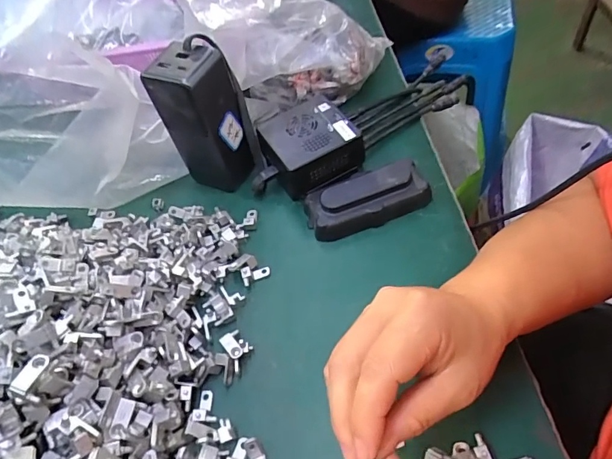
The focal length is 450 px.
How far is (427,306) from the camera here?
0.218 meters

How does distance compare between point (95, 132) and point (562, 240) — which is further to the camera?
point (95, 132)

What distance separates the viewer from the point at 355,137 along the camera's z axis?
395 mm

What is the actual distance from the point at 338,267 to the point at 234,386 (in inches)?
5.01

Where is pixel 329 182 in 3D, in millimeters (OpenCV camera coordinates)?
(22, -43, 415)

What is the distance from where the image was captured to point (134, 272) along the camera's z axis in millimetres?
365

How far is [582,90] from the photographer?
1301 millimetres

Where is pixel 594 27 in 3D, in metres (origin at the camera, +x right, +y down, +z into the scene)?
(0.880, -0.615, 1.358)

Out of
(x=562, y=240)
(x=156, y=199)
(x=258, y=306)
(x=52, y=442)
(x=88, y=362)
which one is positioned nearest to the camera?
(x=52, y=442)

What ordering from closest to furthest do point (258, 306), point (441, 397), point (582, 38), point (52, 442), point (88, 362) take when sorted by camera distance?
point (441, 397) < point (52, 442) < point (88, 362) < point (258, 306) < point (582, 38)

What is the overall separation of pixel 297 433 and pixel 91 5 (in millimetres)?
570

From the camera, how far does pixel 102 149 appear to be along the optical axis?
428 mm

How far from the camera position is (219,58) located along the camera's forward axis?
36.8 cm

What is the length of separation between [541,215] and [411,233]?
0.332ft

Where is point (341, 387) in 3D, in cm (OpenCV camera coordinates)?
(1.7, 7.8, 22.1)

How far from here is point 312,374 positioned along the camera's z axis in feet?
1.086

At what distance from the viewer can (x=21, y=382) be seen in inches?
9.89

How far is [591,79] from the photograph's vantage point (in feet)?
4.229

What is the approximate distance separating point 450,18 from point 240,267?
28.12 inches

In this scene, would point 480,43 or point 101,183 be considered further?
point 480,43

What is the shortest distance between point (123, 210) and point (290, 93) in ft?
0.679

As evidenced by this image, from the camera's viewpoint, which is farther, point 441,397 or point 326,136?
point 326,136

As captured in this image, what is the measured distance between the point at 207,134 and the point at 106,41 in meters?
0.245
